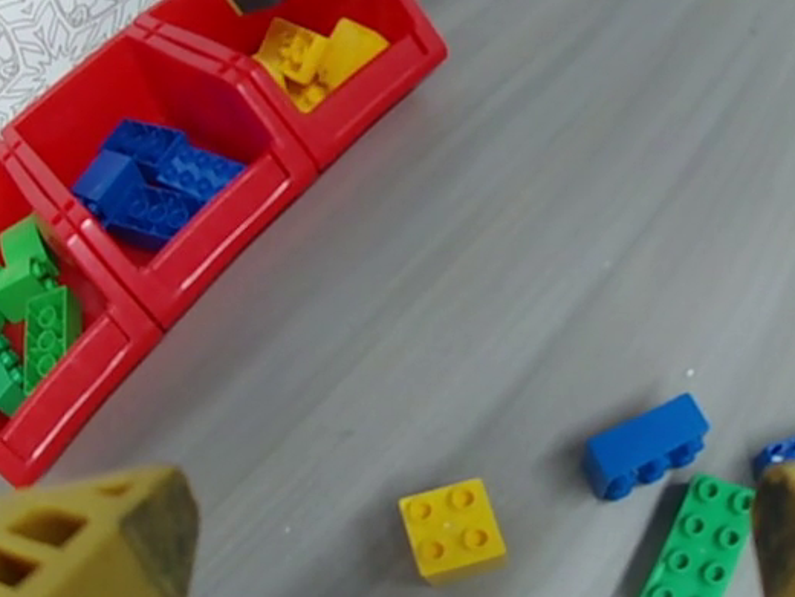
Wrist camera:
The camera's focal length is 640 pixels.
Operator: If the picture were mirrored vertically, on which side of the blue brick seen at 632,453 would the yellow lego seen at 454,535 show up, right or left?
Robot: Left
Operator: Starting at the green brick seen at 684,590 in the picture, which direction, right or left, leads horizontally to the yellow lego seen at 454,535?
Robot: Left
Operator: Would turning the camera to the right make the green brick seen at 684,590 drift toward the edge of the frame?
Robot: No
